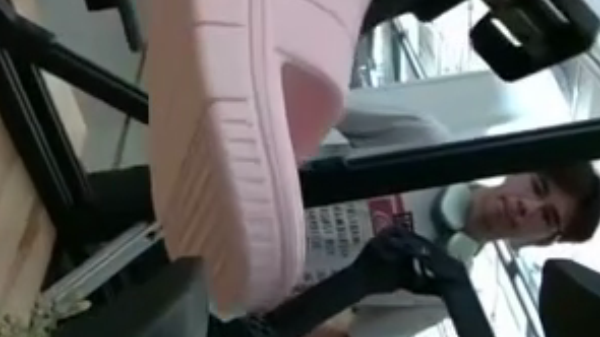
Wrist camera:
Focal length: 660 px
Question: Determine whether pixel (x=464, y=173) is located at a distance greater than 160 cm from the camera.
Answer: No.

Question: Determine whether pixel (x=521, y=161) is located at a distance greater than 29 cm from the camera.
Answer: Yes.

Question: Determine whether pixel (x=452, y=5) is located at a distance greater than 20 cm from the camera.
Answer: Yes.

Question: Determine whether pixel (x=31, y=299) is located at a distance greater than 20 cm from the camera.
Answer: Yes.

Question: Determine whether pixel (x=35, y=120) is located at a distance greater than 100 cm from the camera.
Answer: No.

Question: Determine whether pixel (x=72, y=128) is located at a distance greater than 200 cm from the camera.
Answer: No.

Question: I'd like the distance from the camera to pixel (x=584, y=100). Report lengths in centimeters. Digits only.
Answer: 392.1

